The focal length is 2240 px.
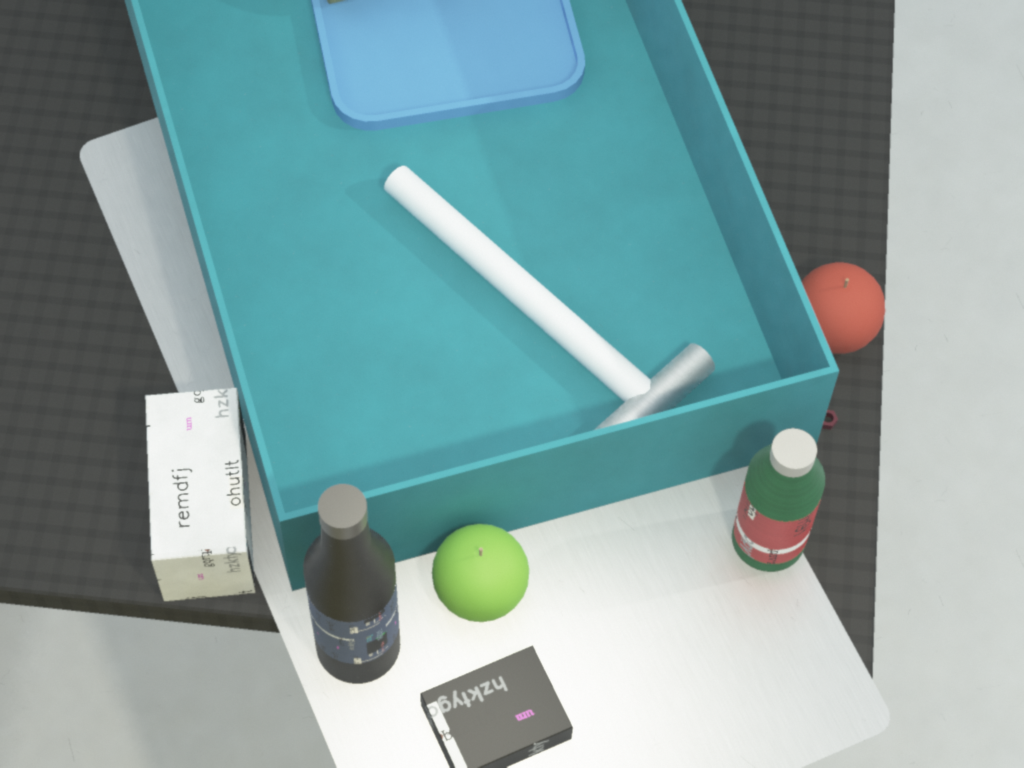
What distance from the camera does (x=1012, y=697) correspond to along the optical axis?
7.781ft

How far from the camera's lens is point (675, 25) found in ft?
5.64

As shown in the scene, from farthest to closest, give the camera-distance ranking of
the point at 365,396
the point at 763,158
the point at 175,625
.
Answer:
the point at 175,625
the point at 763,158
the point at 365,396

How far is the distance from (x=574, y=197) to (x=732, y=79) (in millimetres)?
175

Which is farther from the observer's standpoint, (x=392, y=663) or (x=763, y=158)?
(x=763, y=158)

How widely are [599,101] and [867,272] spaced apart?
0.27 meters

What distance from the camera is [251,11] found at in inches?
72.30

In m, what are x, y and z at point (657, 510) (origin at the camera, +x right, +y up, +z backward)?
(0.106, -0.092, -1.634)

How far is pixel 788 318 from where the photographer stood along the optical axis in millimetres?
1625

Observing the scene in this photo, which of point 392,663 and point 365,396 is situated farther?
point 365,396

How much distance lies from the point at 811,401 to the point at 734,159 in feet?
0.65

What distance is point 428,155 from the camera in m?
1.77

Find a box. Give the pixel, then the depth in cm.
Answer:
(199, 494), 155.3 cm

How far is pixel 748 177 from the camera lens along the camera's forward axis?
1.63m

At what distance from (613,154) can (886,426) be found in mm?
850

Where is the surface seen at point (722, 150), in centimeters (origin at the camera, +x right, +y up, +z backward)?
(15.8, 17.5, -168.1)

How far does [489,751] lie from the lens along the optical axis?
4.982 ft

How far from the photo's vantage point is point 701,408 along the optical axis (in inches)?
60.63
